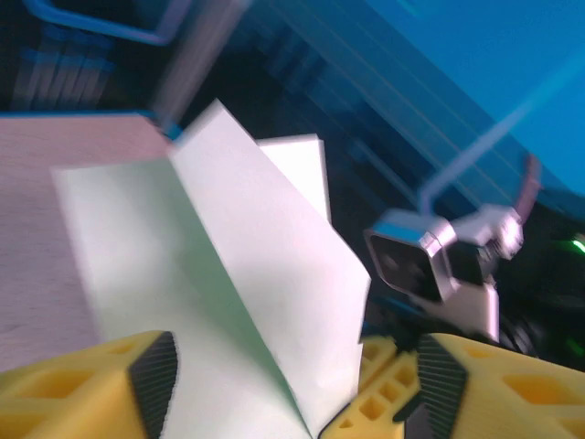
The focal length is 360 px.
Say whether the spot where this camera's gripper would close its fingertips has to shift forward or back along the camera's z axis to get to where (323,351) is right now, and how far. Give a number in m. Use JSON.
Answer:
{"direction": "forward", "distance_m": 0.058}

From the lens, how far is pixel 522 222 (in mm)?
211

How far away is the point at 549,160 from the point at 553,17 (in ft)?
0.64

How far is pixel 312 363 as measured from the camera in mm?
150

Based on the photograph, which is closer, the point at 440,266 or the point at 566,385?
the point at 566,385

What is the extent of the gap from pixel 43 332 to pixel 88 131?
358 mm

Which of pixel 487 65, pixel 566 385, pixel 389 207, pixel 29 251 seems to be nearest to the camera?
pixel 566 385

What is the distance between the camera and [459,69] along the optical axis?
1.785 feet

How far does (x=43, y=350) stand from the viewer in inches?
13.13

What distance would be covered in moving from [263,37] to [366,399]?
2.135 feet

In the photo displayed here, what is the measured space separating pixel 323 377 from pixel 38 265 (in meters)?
0.37

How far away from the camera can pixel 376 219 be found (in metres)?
0.67

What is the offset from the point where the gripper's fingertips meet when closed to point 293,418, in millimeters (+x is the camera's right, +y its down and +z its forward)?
(-1, 56, 67)

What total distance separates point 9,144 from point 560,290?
23.88 inches

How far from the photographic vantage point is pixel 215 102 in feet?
2.42

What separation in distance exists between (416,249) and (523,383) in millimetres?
112

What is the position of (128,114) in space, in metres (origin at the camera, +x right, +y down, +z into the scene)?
(-0.317, -0.201, 0.684)

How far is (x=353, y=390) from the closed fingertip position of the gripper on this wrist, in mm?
95

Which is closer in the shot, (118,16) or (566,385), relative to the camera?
(566,385)

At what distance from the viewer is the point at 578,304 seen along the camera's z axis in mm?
210

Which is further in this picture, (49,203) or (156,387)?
(49,203)

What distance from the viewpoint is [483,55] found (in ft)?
1.73

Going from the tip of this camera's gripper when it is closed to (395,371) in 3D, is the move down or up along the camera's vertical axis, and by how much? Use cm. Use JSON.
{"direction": "down", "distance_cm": 4.3}

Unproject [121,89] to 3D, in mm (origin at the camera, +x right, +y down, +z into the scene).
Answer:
(-315, -238, 648)

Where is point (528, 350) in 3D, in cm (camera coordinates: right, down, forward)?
(14.7, 8.2, 21.9)

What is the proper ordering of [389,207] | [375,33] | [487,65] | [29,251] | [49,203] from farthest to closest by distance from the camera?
[389,207] → [375,33] → [487,65] → [49,203] → [29,251]

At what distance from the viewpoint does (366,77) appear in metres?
0.60
